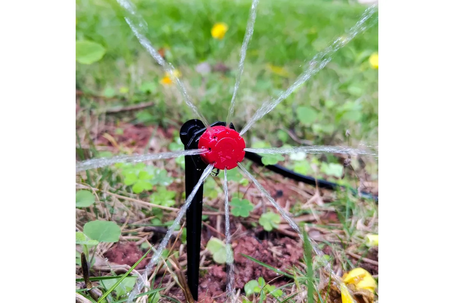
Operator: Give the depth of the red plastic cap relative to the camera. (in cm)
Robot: Around 22.6 cm.
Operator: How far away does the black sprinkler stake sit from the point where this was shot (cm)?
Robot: Somewhere near 24.2 cm.
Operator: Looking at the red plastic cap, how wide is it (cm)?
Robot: Around 2.4 cm across.
